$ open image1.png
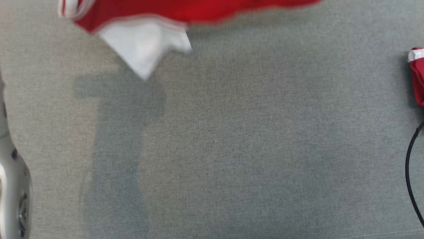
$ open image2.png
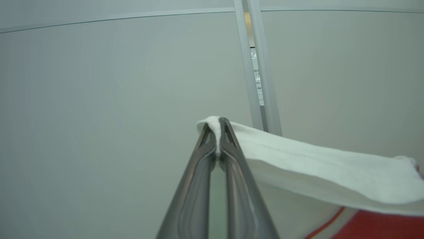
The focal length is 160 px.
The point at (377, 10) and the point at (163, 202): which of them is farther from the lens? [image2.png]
Out of the point at (377, 10) and the point at (163, 202), the one further from the camera is the point at (377, 10).
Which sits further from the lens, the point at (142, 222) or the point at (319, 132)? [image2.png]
Between the point at (319, 132) and the point at (142, 222), the one lying at greater depth is the point at (319, 132).
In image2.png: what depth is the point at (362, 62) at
The point at (362, 62) has a depth from the camera of 540 mm.
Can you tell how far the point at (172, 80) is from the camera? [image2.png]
The z-distance from the camera to the point at (172, 80) is 472 mm.
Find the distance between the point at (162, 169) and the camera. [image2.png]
The point at (162, 169) is at a depth of 444 mm.
